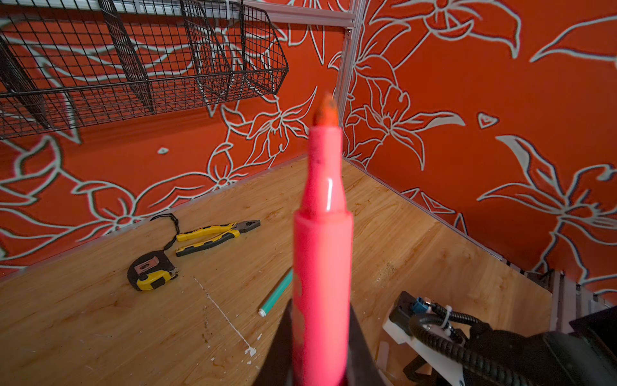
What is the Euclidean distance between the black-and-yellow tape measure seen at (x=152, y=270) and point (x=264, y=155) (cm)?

41.3 centimeters

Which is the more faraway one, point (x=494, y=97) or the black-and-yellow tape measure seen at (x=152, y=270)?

Point (x=494, y=97)

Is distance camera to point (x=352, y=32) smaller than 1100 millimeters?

Yes

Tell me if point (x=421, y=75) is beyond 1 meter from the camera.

No

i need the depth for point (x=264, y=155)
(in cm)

69.9 centimeters

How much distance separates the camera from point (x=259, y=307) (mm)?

391 millimeters

